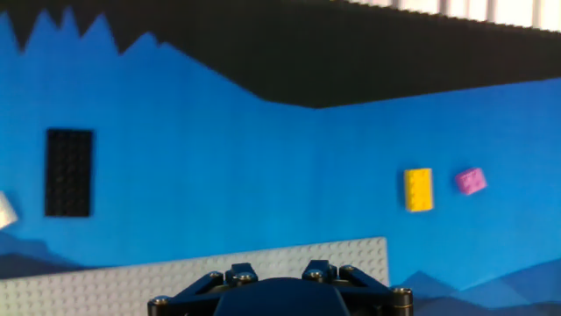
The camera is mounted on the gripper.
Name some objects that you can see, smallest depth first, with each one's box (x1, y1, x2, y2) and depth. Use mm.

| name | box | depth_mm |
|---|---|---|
| white block | [0, 191, 18, 229] | 282 |
| black lego brick | [45, 129, 93, 217] | 288 |
| gray lego baseplate | [0, 238, 389, 316] | 299 |
| yellow lego brick | [404, 169, 433, 212] | 311 |
| pink lego brick | [456, 168, 487, 195] | 316 |

